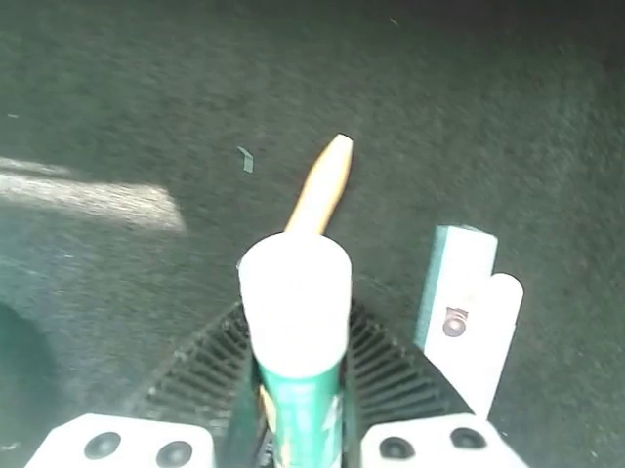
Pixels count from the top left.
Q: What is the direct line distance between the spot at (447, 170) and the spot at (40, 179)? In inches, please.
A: 6.0 inches
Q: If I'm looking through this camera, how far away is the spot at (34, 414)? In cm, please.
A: 16.0 centimetres
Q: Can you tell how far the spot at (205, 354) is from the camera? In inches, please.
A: 4.0 inches
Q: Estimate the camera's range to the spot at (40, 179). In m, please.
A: 0.162 metres
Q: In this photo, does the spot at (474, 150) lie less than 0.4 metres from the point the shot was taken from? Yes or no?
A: yes
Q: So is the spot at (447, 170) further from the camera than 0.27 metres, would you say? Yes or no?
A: no
